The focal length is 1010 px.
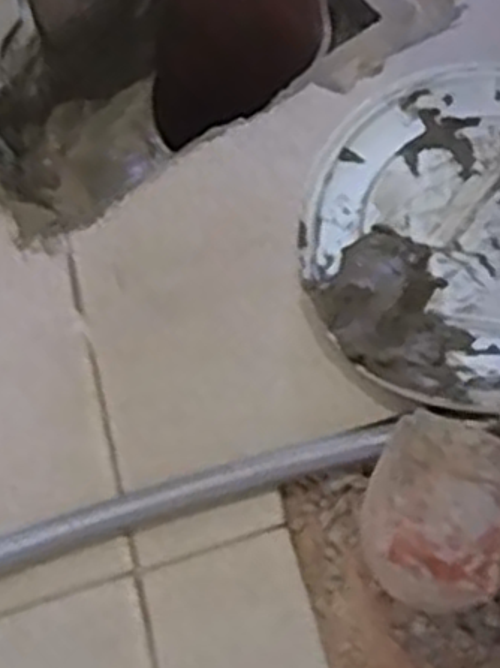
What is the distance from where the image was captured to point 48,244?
1.497 ft

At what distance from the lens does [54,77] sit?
518mm

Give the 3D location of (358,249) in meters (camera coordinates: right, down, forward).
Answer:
(0.046, -0.036, 0.424)

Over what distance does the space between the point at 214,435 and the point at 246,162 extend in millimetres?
124

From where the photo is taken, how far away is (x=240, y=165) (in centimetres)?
45.8

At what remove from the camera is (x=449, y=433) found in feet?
1.135

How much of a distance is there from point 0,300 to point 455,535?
0.227 metres

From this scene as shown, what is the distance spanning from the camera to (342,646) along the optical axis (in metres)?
0.394

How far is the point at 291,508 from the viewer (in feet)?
1.358

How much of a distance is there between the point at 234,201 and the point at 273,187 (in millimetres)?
19

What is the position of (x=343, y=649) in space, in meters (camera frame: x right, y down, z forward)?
(0.035, 0.114, 0.393)

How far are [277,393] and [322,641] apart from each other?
0.094 m

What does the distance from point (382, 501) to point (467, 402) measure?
0.201ft

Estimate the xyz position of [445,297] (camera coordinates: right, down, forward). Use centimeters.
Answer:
(8.2, -1.6, 42.3)

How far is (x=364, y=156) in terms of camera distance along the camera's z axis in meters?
0.450

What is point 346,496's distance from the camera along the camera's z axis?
412 mm

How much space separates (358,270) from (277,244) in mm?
44

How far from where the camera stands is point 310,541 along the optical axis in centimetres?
40.8
